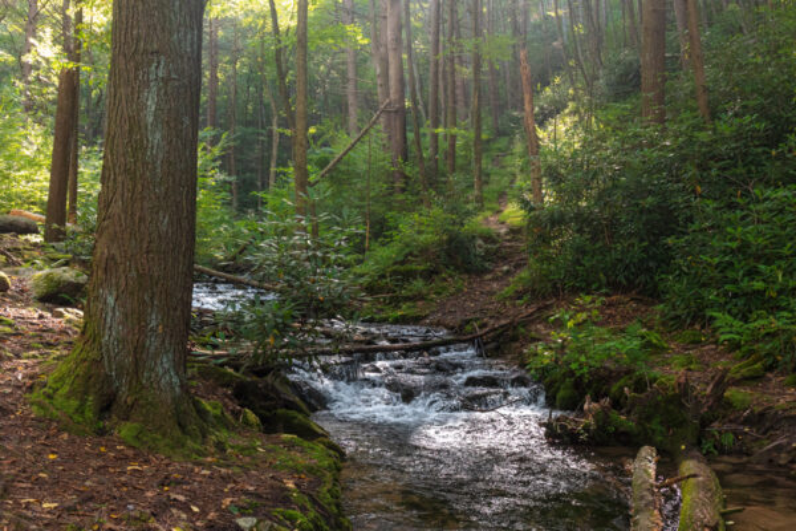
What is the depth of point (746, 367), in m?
5.898
